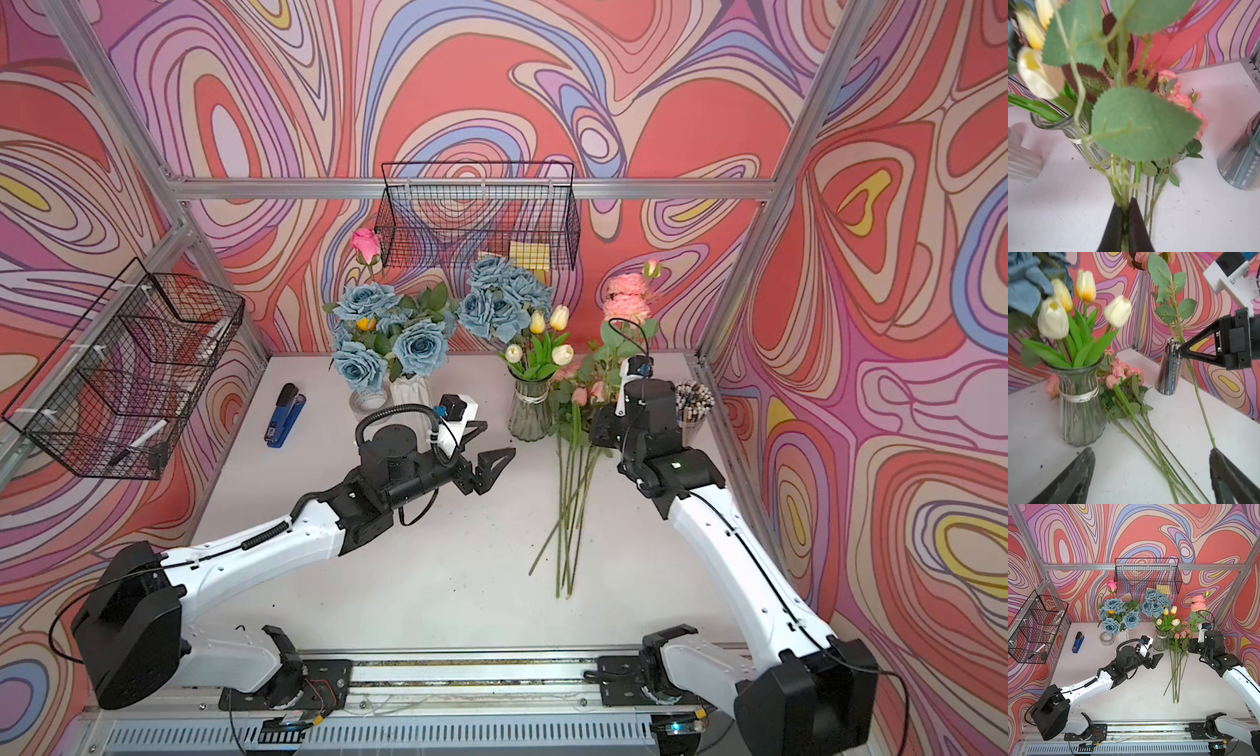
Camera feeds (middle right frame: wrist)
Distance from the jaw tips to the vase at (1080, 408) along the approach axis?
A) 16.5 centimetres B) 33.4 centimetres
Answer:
A) 16.5 centimetres
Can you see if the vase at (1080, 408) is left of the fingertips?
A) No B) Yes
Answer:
B) Yes
